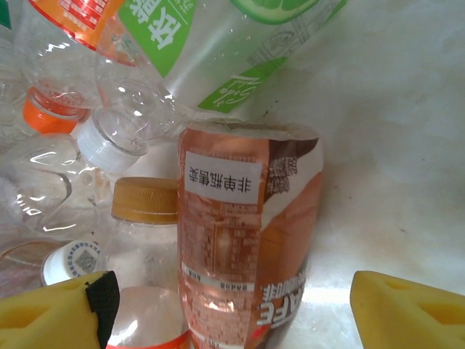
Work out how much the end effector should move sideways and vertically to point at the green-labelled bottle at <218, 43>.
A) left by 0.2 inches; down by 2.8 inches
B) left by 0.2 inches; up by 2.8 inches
B

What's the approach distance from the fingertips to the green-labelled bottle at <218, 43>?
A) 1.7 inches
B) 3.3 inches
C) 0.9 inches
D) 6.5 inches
A

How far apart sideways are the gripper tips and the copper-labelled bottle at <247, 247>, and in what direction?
right by 0.2 inches

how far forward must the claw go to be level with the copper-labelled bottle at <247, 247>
0.3 inches

